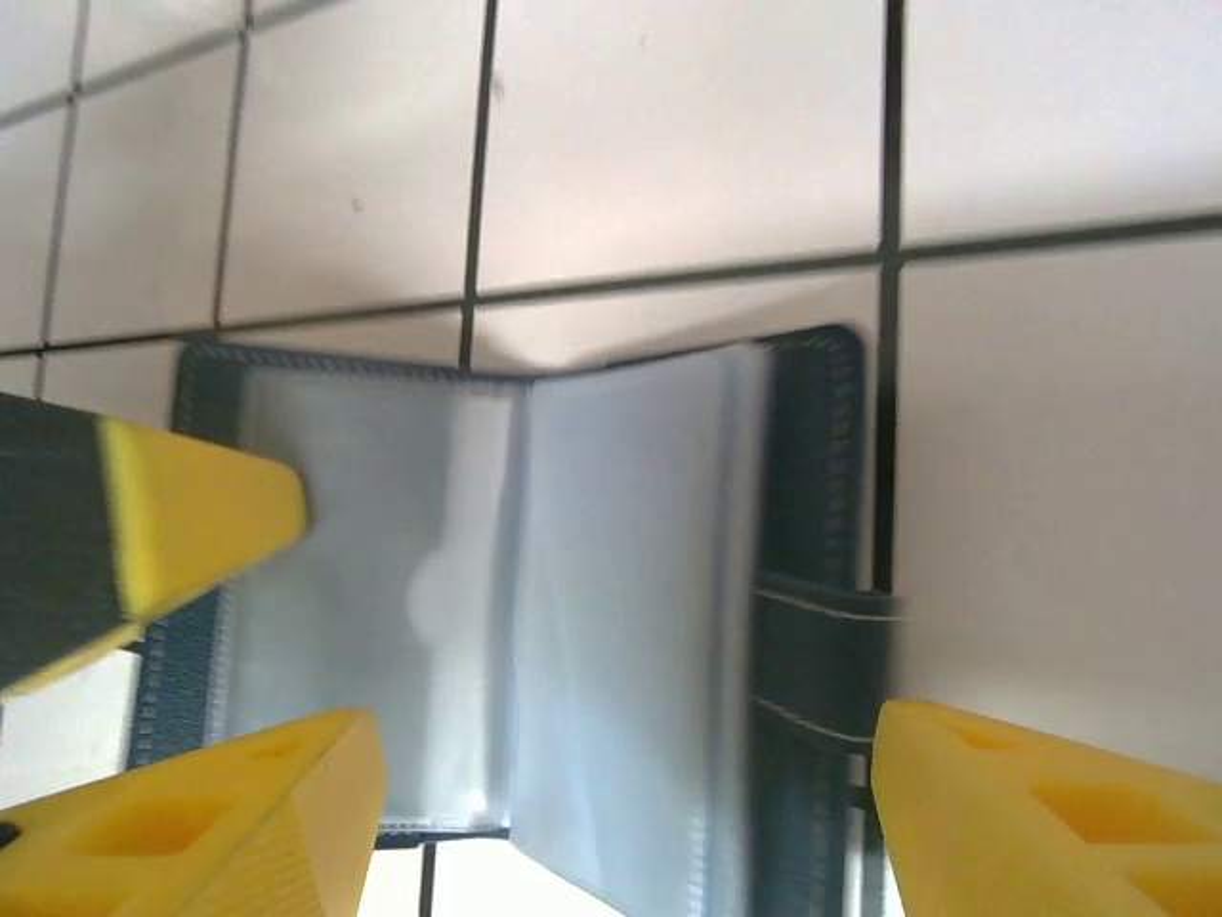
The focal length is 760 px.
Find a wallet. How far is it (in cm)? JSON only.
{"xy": [579, 581], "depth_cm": 16.3}
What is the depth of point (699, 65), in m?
0.17
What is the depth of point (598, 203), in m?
0.17
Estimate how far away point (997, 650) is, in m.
0.13
